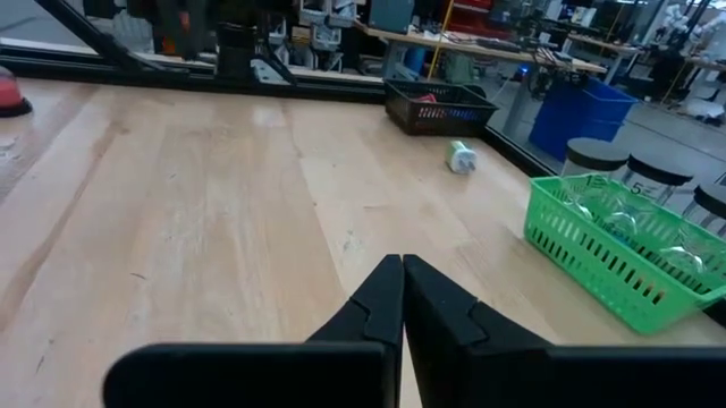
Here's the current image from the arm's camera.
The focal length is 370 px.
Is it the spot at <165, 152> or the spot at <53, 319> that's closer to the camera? the spot at <53, 319>
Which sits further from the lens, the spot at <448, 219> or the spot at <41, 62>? the spot at <41, 62>
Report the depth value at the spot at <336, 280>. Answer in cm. 26.6cm
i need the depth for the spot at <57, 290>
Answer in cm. 21.7cm
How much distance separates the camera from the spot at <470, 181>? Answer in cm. 44.4cm
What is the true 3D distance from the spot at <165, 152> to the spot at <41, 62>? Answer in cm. 26.7cm
